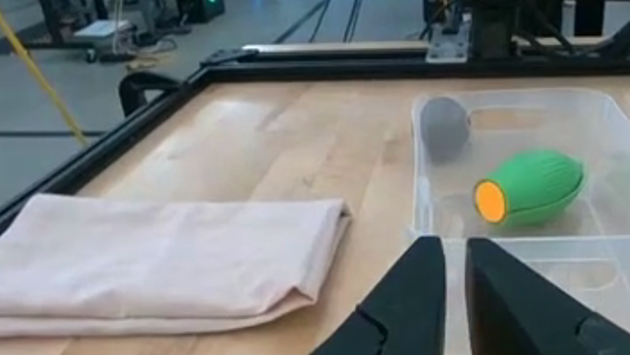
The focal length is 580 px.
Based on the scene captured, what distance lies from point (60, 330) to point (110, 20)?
4.013 metres

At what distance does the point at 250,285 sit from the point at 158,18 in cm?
408.2

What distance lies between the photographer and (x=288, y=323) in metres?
0.341

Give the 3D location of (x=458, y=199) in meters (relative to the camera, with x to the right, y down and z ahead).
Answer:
(0.110, 0.017, 0.433)

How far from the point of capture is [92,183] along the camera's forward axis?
0.541 meters

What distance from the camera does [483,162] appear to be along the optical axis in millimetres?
432

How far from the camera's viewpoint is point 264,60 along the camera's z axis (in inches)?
31.08

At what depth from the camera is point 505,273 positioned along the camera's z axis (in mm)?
86

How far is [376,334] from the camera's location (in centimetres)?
6.8

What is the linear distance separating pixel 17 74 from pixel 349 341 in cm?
430.0

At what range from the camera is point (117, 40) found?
3865mm

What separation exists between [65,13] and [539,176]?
4233mm

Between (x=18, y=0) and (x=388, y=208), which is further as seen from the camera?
(x=18, y=0)

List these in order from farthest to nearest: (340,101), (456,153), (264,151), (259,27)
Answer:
1. (259,27)
2. (340,101)
3. (264,151)
4. (456,153)

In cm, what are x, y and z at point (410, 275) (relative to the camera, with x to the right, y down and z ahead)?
(1.5, 1.5, 8.7)

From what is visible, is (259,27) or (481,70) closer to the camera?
(481,70)

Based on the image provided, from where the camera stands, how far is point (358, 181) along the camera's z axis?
482 millimetres

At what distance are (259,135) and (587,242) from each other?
15.88 inches

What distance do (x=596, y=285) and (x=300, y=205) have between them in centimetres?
21.6

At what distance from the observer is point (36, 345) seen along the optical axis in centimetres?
35.7

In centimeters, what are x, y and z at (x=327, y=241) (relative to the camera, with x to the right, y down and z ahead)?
(0.9, 4.1, 37.6)

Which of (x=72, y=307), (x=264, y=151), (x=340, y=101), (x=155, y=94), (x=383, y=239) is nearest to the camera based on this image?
(x=72, y=307)

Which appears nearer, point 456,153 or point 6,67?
point 456,153
